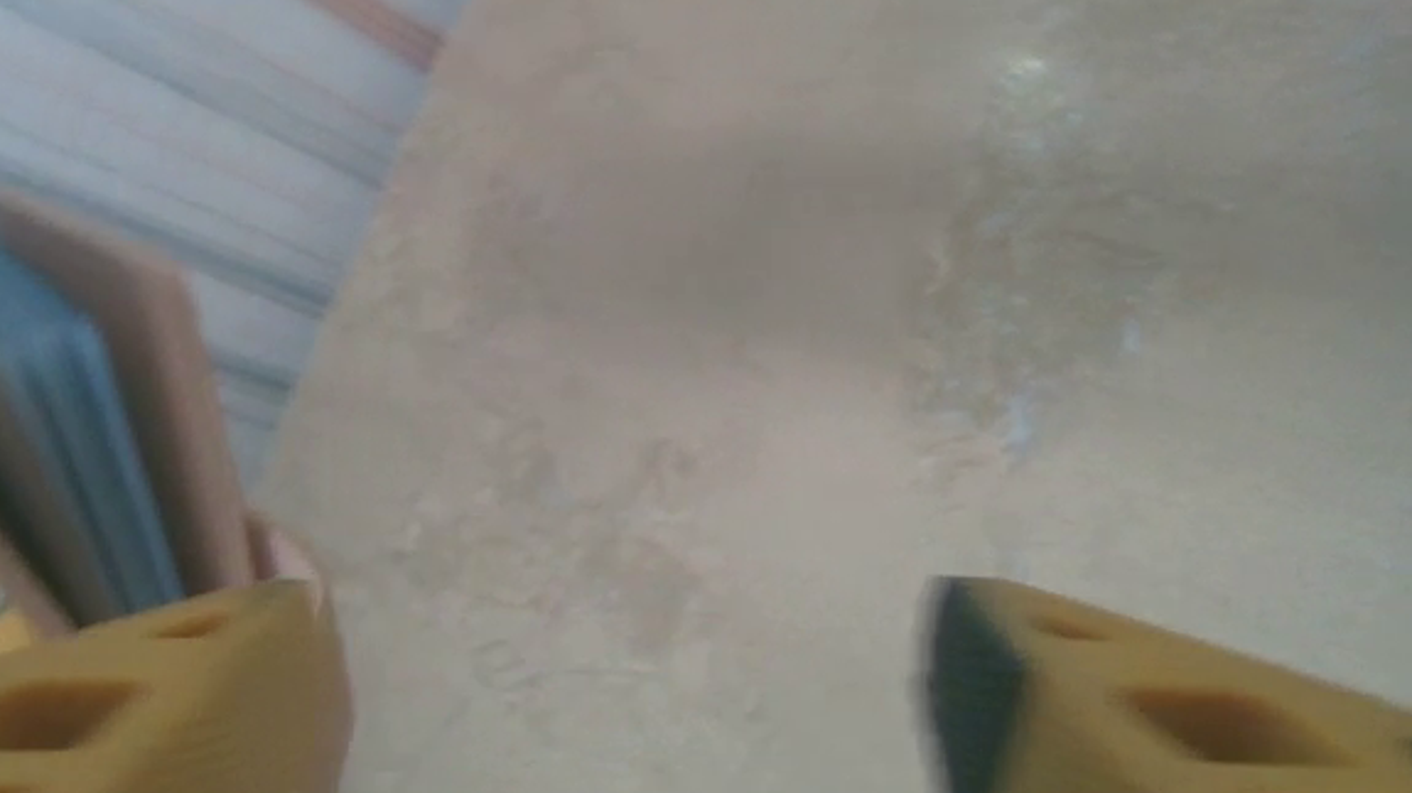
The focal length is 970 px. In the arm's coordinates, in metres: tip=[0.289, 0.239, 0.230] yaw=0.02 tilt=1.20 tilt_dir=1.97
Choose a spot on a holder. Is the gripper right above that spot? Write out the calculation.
Holder: at (175, 403)
Spot straight below the gripper: (1285, 789)
Error right in the image ≈ -0.053 m
Error up in the image ≈ 0.030 m
Image right, in the arm's axes = (cos(yaw), sin(yaw)) = (cos(0.02), sin(0.02)) = (1.000, 0.020)
Image up, in the arm's axes = (-sin(yaw), cos(yaw)) = (-0.020, 1.000)
Move = error right × image right + error up × image up = -0.053 × (1.000, 0.020) + 0.030 × (-0.020, 1.000) = (-0.054, 0.029) m
Target = tip + move = (0.289, 0.239) + (-0.054, 0.029) = (0.235, 0.268) m
Length of the move = √((-0.054)² + 0.029²) = 0.061 m
Lined up (within 0.02 m)? 0.061 ≥ 0.02, so no
